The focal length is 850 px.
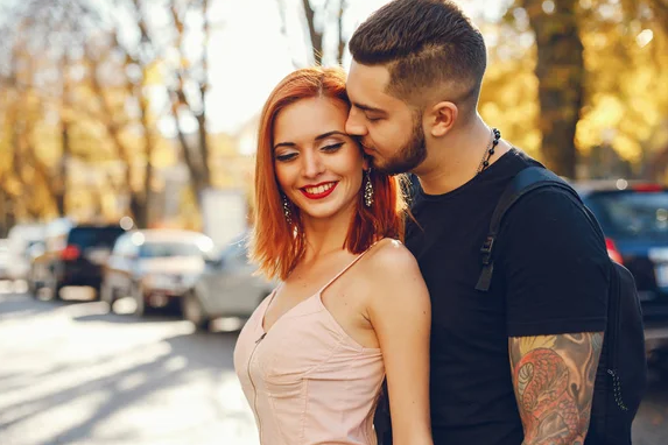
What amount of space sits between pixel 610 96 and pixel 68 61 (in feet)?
68.7

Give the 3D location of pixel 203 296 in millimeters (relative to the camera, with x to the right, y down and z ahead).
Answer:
(-2127, 1206, 13815)

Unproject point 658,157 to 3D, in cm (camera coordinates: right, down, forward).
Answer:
(1200, -239, 3130)

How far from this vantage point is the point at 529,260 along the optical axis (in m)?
1.92

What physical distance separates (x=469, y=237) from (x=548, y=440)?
53 centimetres

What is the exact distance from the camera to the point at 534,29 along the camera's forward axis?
43.5ft

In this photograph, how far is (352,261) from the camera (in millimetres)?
2517

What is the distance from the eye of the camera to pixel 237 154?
53436mm

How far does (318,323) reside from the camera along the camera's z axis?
2356 millimetres

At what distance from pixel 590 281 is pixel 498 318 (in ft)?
0.90

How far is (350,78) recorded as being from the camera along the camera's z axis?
236 cm

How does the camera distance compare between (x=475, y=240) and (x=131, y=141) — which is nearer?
(x=475, y=240)

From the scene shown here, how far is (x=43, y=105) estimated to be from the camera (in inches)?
1534

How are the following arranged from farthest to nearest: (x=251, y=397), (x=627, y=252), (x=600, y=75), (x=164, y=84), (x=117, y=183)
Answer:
(x=117, y=183)
(x=164, y=84)
(x=600, y=75)
(x=627, y=252)
(x=251, y=397)

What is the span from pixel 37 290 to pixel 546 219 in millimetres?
26748

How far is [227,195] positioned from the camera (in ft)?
83.8

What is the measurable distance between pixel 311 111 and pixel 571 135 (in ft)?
38.1

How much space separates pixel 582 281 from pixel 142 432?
6096 millimetres

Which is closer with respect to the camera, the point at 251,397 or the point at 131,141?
the point at 251,397

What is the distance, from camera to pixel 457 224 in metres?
2.20

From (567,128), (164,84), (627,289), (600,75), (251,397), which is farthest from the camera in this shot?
(164,84)

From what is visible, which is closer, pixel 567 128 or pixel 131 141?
pixel 567 128

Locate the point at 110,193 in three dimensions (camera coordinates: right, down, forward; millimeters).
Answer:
(-16810, -2145, 63707)
